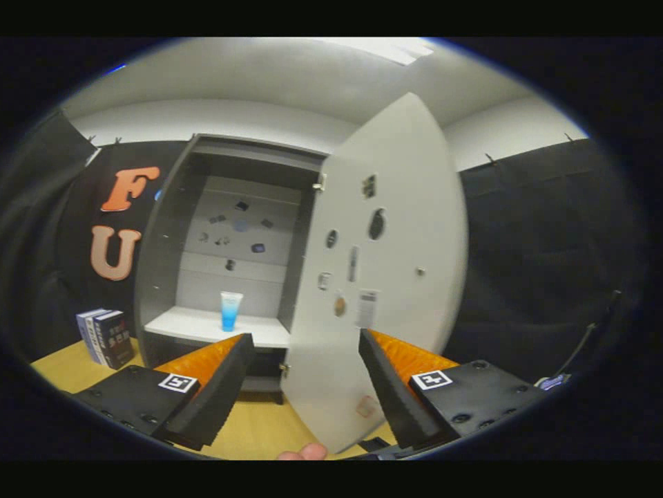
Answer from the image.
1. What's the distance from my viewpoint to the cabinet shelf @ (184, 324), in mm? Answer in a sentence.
From the lens, the cabinet shelf @ (184, 324) is about 479 mm away.
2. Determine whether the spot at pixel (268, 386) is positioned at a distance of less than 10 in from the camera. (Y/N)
N.
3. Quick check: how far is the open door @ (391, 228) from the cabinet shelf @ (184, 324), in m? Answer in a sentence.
As the crow flies, the open door @ (391, 228) to the cabinet shelf @ (184, 324) is 0.567 m.
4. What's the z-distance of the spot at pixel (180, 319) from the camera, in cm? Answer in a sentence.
The estimated depth of the spot at pixel (180, 319) from the camera is 50.6 cm.
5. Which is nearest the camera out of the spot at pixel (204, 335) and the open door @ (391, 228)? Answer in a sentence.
Between the spot at pixel (204, 335) and the open door @ (391, 228), the one closer to the camera is the open door @ (391, 228).
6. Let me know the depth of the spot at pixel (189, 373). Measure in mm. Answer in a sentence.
The spot at pixel (189, 373) lies at roughly 77 mm from the camera.
